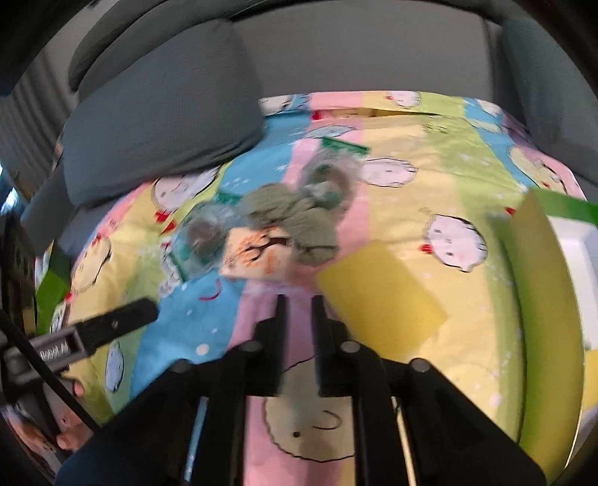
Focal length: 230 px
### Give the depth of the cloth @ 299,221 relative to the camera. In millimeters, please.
About 183 mm from the camera.

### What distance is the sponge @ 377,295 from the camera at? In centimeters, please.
14.6 cm or so.

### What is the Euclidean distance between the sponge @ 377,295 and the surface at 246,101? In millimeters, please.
411 mm or so.

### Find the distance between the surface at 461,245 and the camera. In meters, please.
The depth is 0.186 m.

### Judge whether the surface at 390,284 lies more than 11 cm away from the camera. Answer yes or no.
Yes

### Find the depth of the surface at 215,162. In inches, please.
16.8 in or so.

